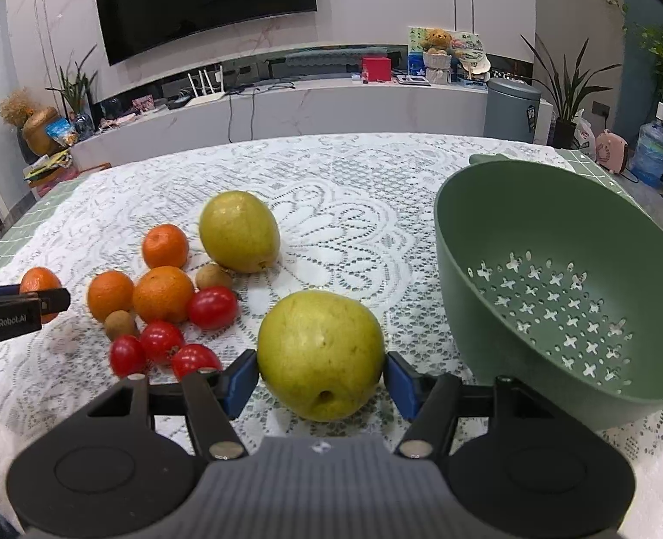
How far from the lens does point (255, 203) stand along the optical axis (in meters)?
0.23

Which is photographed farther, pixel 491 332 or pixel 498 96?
pixel 498 96

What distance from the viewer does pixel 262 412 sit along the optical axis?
0.17 meters

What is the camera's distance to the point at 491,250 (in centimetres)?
23.0

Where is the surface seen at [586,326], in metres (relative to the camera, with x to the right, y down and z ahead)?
(0.195, 0.041, 0.186)

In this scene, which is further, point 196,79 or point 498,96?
point 196,79

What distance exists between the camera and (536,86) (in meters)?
1.36

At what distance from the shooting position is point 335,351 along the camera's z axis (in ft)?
0.40

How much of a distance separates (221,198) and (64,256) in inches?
10.87

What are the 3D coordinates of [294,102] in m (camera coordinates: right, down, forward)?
(-0.167, -0.784, 1.374)

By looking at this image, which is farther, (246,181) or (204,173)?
(204,173)

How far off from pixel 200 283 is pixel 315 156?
0.884 ft

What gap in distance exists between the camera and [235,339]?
20.8 cm

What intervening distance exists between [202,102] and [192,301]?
1560 mm

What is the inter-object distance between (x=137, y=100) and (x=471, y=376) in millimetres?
2188

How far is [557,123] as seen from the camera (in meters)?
1.33

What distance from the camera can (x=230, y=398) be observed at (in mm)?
97
